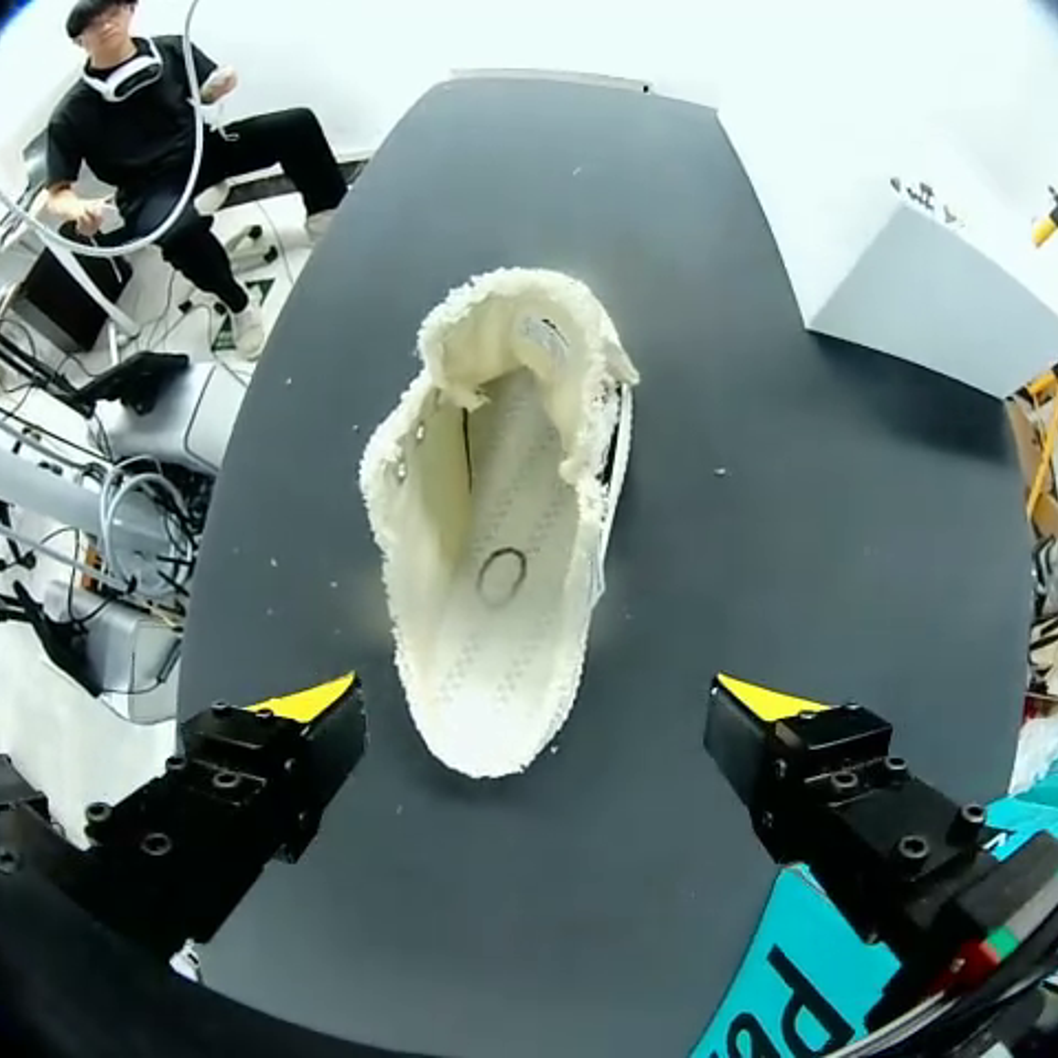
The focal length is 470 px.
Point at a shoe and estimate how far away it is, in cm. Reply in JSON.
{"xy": [497, 463], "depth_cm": 24.6}
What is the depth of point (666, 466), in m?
0.258
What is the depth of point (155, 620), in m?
0.686
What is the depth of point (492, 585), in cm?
23.0
